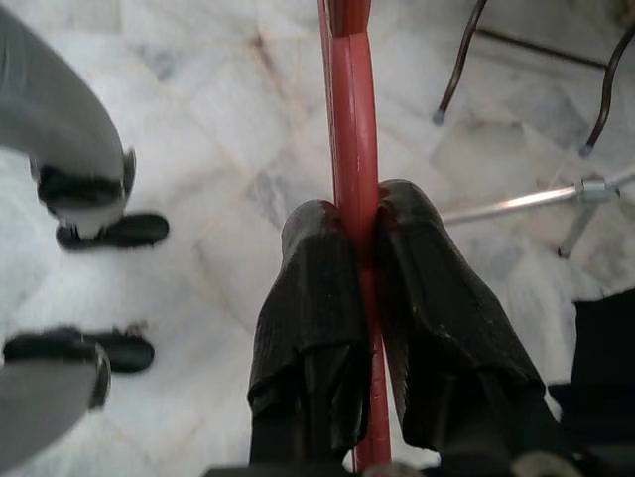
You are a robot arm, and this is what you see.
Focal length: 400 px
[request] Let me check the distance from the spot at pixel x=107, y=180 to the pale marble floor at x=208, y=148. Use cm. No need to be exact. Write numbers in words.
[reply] Forty-two centimetres.
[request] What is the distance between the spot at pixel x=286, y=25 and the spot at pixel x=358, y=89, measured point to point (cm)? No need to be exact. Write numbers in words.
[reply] One hundred centimetres.
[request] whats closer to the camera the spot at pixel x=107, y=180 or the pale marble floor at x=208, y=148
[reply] The spot at pixel x=107, y=180.
